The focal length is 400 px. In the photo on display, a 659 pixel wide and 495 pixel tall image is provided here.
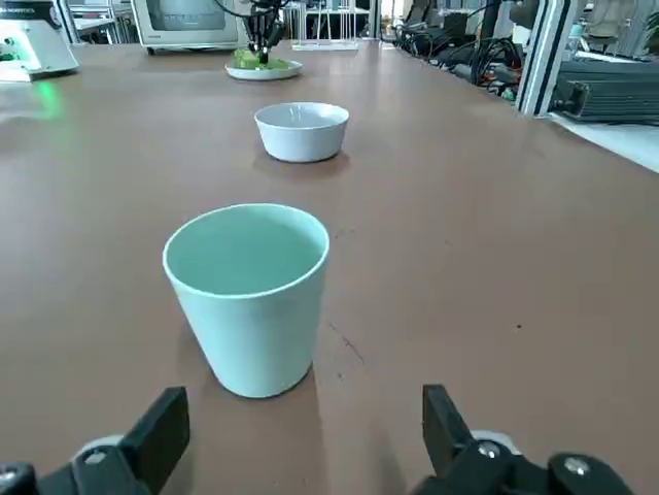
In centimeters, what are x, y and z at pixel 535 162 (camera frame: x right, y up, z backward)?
(26.0, 11.0, -50.2)

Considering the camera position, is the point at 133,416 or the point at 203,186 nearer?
the point at 133,416

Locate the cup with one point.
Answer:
(247, 293)

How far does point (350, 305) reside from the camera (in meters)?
0.274

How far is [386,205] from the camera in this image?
399 millimetres

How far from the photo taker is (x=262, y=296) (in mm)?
159

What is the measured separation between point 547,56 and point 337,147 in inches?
15.20

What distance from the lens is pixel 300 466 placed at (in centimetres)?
18.2

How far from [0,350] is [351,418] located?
21.3 cm

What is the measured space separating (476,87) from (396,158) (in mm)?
489

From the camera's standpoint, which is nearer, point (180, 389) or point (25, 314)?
point (180, 389)

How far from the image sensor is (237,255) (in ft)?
0.746

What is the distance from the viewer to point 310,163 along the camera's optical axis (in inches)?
19.24

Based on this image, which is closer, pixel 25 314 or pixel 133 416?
pixel 133 416

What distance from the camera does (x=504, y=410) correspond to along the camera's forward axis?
20.7 centimetres

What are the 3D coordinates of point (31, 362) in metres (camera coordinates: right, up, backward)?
(-0.174, -0.066, -0.230)

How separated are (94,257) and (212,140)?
0.288 metres

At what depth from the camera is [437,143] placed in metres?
0.554
